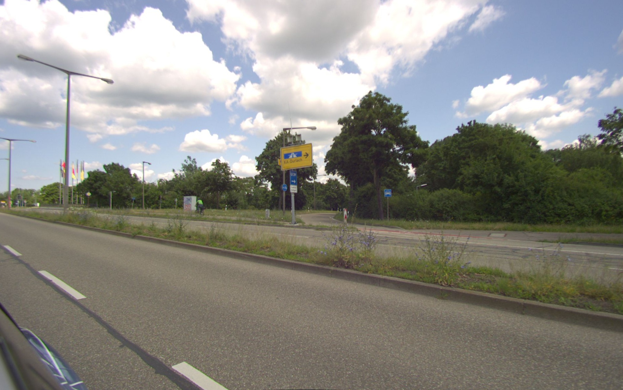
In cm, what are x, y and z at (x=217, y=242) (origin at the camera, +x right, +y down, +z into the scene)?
(-263, 138, 951)

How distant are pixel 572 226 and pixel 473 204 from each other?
24.7 ft

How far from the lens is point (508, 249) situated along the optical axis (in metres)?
10.5

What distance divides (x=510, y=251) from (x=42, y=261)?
12833 mm

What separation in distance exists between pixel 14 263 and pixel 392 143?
2373cm

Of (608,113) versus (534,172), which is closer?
(608,113)

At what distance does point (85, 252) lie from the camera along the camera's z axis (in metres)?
9.14

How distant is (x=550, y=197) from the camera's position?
2082 cm

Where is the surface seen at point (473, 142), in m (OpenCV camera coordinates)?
(19.46, -5.86, 37.70)

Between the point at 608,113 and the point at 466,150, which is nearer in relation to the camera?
the point at 608,113

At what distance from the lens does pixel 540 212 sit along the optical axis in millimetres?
20886

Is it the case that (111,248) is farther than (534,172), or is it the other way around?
(534,172)

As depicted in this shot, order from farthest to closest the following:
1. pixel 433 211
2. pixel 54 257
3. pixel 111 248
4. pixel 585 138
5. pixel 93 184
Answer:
pixel 93 184 > pixel 585 138 > pixel 433 211 > pixel 111 248 > pixel 54 257

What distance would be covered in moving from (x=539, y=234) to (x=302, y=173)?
3832 centimetres

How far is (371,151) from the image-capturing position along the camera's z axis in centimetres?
2733

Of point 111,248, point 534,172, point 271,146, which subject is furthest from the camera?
point 271,146

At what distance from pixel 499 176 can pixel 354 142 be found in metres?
11.0

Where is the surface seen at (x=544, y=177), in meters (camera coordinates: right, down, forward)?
(15.51, -1.05, 21.12)

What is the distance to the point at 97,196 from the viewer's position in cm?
6939

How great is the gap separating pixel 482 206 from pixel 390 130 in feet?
31.6

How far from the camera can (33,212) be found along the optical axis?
1128 inches

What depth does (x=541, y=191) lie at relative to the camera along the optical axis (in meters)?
21.1

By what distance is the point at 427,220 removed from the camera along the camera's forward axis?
29.4m
